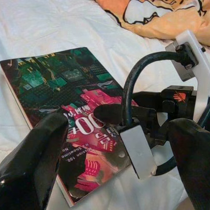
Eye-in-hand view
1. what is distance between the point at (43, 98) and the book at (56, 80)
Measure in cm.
Best guess: 4 cm.
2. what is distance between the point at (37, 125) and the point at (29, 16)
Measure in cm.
Best guess: 37 cm.
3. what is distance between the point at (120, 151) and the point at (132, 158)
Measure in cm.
Best guess: 9 cm.
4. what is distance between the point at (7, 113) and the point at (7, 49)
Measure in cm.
Best guess: 13 cm.
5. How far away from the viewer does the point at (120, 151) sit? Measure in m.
Its depth is about 0.20 m.
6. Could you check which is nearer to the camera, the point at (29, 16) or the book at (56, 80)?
I'd say the book at (56, 80).
